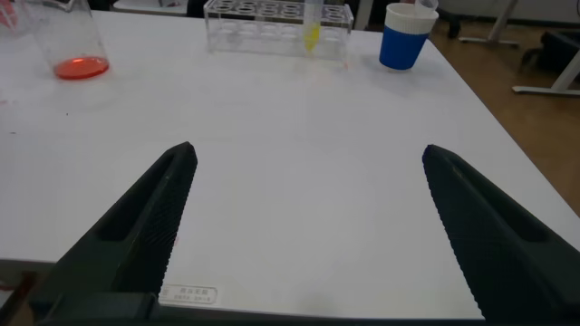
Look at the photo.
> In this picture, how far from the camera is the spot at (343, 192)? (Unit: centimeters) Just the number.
29.2
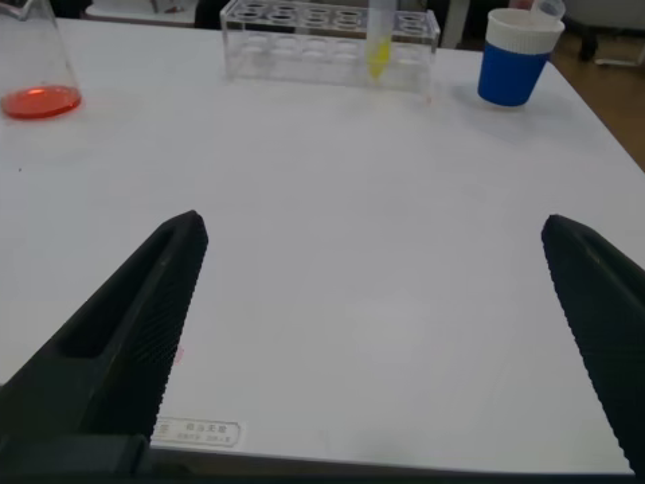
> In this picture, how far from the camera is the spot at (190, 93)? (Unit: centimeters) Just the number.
48.9
